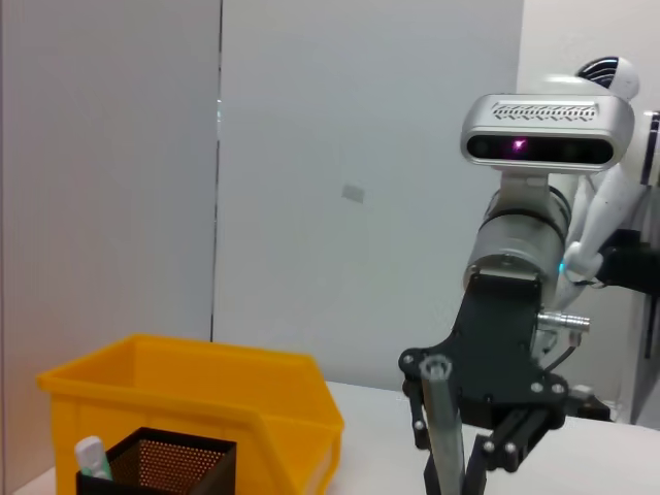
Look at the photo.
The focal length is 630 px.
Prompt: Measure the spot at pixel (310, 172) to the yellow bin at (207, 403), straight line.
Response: Best guess: 0.482 m.

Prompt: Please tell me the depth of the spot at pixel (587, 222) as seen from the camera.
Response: Around 1.933 m.

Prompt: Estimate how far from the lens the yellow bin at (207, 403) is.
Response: Estimated at 0.456 m.

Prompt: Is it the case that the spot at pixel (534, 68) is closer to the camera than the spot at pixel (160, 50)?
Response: nope

